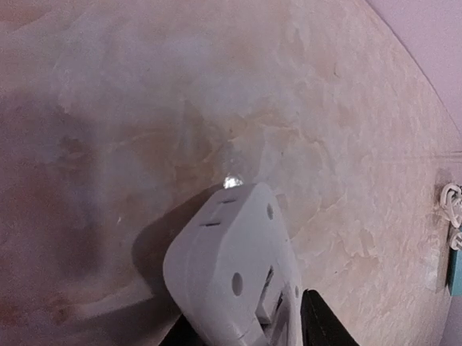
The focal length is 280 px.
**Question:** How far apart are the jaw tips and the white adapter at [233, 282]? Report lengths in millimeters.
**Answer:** 37 millimeters.

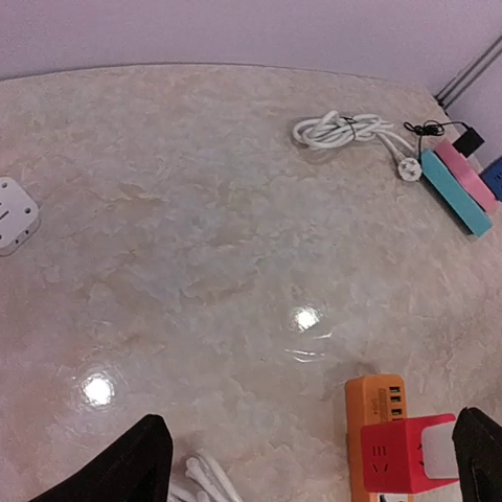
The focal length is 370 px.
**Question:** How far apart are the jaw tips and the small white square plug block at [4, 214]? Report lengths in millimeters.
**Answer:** 312 millimeters.

